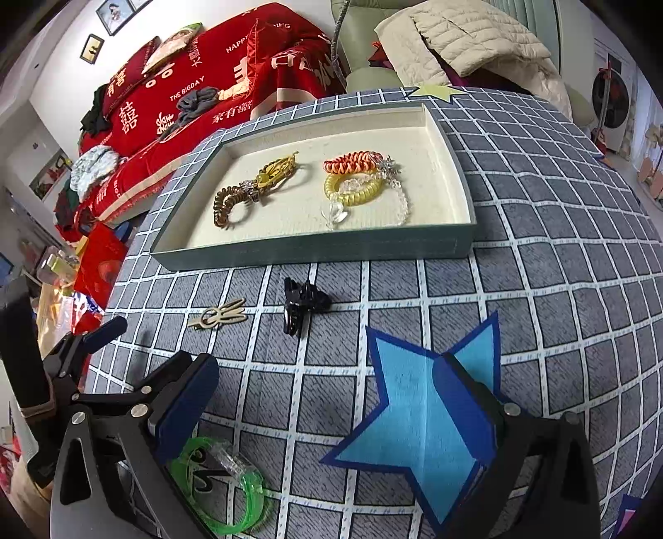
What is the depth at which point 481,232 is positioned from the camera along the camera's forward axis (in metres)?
0.168

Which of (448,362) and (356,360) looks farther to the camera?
(356,360)

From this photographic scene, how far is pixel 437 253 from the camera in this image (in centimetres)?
16.1

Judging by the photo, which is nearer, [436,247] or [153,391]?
[153,391]

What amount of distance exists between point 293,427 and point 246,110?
1.111 m

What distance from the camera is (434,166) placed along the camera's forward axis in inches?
8.49

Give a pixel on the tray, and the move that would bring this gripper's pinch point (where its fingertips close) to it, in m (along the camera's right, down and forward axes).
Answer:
(315, 251), offset (-0.007, -0.059, 0.051)

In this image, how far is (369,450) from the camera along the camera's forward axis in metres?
0.119

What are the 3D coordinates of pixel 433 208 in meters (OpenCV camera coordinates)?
(0.090, -0.062, 0.190)

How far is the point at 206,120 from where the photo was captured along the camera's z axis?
0.911m

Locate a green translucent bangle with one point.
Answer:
(224, 485)

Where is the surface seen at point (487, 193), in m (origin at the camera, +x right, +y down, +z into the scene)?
(0.145, -0.080, 0.183)

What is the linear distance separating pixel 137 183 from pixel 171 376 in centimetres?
152.9

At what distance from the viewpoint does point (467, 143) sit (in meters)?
0.226

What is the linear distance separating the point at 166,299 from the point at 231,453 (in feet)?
0.557

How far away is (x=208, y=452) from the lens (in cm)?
13.9

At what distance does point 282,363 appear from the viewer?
0.161m

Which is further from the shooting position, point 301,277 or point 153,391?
point 301,277

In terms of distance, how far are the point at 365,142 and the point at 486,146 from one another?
0.145 metres

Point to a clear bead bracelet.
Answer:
[402,207]
